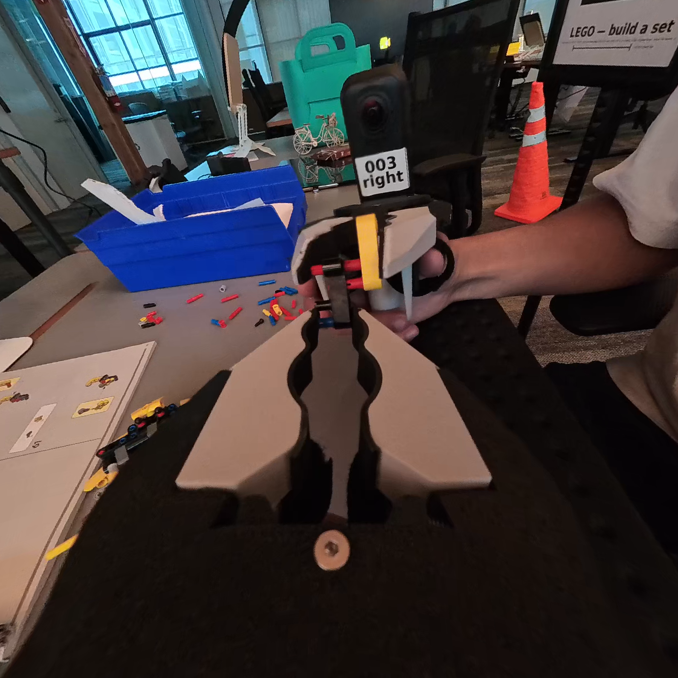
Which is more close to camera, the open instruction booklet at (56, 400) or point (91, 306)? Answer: open instruction booklet at (56, 400)
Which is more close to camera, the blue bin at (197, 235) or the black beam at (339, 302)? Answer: black beam
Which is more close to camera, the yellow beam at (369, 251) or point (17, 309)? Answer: yellow beam at (369, 251)
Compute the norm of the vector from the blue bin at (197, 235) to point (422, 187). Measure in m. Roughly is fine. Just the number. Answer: 0.90
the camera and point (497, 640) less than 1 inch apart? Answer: No.
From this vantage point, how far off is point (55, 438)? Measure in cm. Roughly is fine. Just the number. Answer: 28
